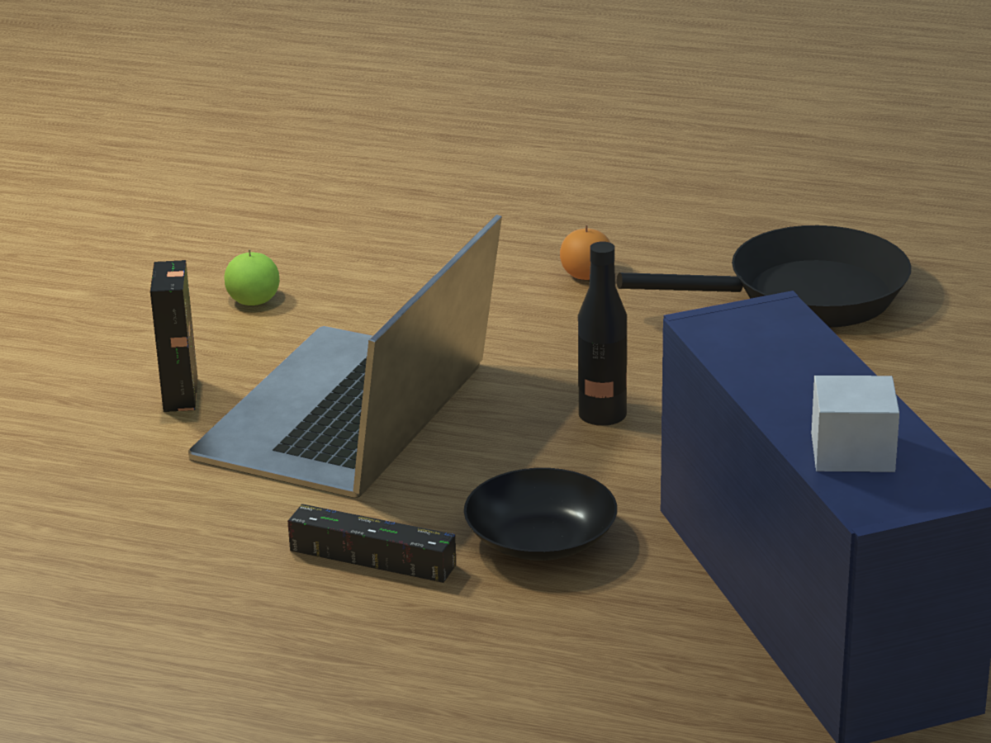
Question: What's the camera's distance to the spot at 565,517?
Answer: Around 267 centimeters.

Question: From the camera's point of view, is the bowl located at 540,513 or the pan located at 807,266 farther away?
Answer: The pan, it's more distant.

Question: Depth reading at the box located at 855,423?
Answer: It's roughly 224 centimeters from the lens.

